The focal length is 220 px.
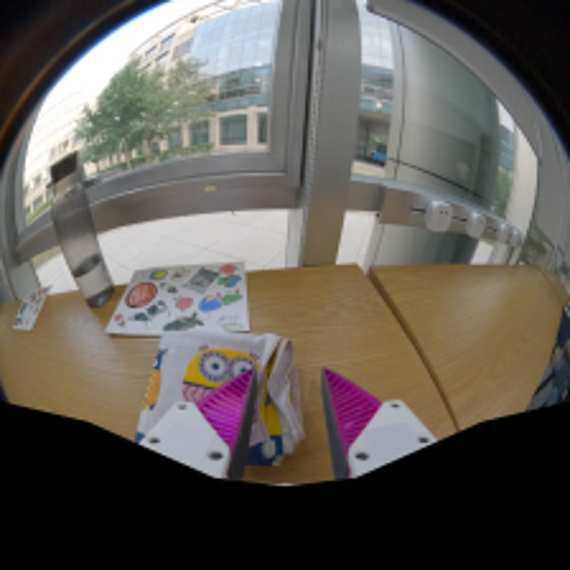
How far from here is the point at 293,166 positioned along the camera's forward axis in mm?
339

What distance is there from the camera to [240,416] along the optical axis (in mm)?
94

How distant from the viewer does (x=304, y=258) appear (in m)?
0.40

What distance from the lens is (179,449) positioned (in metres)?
0.06

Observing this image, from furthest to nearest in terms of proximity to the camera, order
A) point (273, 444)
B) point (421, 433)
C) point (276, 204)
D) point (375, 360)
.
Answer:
point (276, 204)
point (375, 360)
point (273, 444)
point (421, 433)

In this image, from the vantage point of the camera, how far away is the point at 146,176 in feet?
1.03

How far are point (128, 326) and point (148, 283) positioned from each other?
0.10 m

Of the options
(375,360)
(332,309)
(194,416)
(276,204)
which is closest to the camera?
(194,416)

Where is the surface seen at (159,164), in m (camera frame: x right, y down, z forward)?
(-0.236, -0.224, 0.319)

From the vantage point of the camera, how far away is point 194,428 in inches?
3.05

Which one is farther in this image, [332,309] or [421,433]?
[332,309]

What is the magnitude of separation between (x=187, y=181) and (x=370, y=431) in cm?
39.3

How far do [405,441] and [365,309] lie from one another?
269mm

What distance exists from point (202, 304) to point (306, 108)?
1.157ft

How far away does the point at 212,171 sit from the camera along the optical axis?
33.6 centimetres

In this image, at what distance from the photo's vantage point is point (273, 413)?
16.4 cm

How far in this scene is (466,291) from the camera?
1.194 ft

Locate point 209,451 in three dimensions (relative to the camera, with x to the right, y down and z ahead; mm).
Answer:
(-29, 65, 64)

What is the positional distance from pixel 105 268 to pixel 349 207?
0.48 m

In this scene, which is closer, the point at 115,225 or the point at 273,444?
the point at 273,444

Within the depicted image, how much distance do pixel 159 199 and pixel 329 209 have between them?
11.93 inches

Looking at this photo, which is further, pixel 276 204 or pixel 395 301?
pixel 276 204

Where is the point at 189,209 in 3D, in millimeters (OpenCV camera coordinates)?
(-176, -137, 367)
